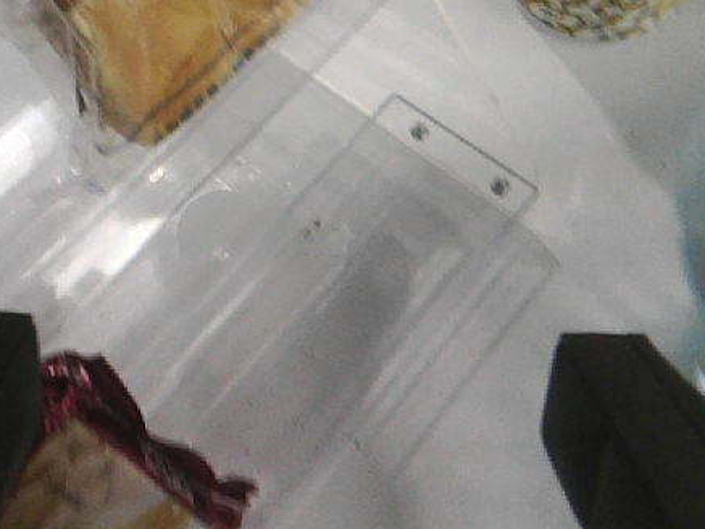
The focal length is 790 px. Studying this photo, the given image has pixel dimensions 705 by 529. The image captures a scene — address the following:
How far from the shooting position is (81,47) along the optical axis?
0.229m

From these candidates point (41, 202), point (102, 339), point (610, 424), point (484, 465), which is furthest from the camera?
point (41, 202)

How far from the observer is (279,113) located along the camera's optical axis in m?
0.402

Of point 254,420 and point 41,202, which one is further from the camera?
point 41,202

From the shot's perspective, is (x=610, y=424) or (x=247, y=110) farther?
(x=247, y=110)

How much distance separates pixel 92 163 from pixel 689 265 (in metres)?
0.180

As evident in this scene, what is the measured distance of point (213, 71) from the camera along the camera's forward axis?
0.252 m

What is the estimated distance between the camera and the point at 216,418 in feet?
1.117

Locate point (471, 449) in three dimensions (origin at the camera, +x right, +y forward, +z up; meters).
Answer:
(0.048, 0.334, -0.074)

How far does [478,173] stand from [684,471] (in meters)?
0.307

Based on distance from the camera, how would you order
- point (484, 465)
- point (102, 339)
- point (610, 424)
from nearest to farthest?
1. point (610, 424)
2. point (484, 465)
3. point (102, 339)

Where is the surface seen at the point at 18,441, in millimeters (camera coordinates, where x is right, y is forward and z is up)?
(-39, 94, -21)

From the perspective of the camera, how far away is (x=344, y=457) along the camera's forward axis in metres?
0.334

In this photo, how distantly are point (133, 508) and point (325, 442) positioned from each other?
0.338ft

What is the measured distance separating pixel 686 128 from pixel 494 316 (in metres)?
0.135

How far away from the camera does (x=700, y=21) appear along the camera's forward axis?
1.345ft

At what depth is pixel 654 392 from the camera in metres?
0.096

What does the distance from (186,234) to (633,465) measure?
1.021 feet

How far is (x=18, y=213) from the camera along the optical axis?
38.3 centimetres

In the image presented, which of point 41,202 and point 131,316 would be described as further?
point 41,202

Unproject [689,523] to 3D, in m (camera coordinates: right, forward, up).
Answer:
(0.031, 0.077, -0.023)

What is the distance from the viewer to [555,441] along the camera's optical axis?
106mm

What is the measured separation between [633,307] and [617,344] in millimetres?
264
